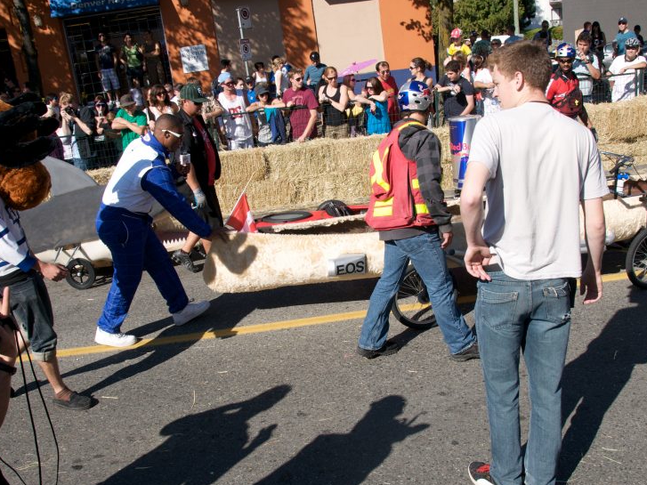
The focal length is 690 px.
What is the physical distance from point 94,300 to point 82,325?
748mm

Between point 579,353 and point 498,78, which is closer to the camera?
point 498,78

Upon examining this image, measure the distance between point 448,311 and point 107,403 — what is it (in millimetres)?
2451

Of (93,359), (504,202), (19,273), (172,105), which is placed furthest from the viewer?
(172,105)

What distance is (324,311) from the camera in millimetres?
6081

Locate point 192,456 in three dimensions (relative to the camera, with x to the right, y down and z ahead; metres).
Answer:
(-0.76, 1.24, 4.00)

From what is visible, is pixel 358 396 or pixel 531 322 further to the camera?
pixel 358 396

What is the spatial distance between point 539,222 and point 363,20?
1796 cm

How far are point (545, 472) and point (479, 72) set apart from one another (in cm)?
1048

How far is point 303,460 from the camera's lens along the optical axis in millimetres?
3818

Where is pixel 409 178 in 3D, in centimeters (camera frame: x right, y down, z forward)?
(57, -42, 453)

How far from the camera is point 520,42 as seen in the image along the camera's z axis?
292 cm

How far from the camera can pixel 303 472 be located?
3.71 meters

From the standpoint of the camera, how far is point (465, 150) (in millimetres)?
9487

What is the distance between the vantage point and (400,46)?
65.4ft

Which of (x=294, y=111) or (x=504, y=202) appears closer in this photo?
(x=504, y=202)

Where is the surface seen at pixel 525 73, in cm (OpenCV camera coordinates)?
(84, -70, 284)

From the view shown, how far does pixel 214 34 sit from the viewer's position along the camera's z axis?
64.7 ft

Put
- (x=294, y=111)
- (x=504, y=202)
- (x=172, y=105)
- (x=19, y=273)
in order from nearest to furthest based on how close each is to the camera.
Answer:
1. (x=504, y=202)
2. (x=19, y=273)
3. (x=172, y=105)
4. (x=294, y=111)

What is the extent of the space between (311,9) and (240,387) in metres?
16.7

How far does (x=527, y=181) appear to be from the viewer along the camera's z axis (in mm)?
2851

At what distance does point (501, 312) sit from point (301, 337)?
279 cm

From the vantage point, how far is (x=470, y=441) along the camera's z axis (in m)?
3.78
